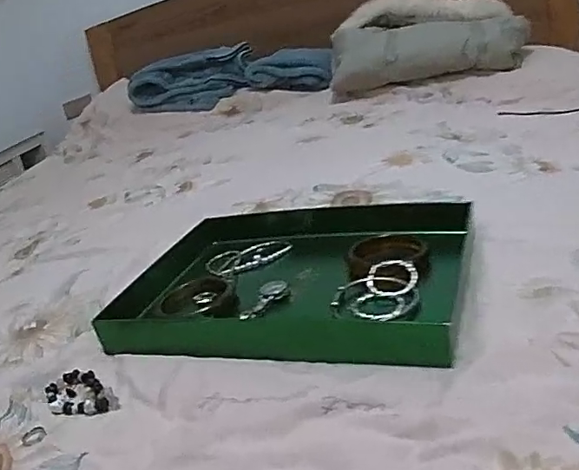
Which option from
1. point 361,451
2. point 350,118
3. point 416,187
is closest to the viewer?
point 361,451

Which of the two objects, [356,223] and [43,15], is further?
[43,15]

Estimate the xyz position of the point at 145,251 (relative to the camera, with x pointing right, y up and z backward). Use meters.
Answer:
(-0.177, -0.015, -0.647)

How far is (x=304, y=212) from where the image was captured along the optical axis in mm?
572

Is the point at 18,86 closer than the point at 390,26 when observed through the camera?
No

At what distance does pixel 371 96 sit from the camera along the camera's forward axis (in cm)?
139.9

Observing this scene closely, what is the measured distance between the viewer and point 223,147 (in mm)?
1184

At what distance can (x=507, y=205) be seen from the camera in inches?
22.03

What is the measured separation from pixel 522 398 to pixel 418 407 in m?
0.063

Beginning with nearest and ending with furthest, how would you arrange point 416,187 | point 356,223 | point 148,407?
point 148,407, point 356,223, point 416,187

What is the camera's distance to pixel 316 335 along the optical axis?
0.357 m

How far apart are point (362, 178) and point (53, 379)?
49.0 cm

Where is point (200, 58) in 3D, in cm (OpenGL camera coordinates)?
(-28.8, 59.8, -169.2)

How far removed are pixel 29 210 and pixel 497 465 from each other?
118.7 cm

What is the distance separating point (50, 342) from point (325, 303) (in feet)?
0.887

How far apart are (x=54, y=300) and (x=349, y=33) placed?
1.201 metres

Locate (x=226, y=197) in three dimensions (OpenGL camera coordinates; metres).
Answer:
(-0.093, 0.058, -0.791)

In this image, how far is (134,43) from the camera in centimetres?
205.9

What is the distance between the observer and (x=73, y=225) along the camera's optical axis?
885 mm

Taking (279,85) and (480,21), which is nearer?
(480,21)

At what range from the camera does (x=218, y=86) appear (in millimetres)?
1672

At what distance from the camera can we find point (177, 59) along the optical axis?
1.735m

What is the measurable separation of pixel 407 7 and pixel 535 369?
137.9 centimetres
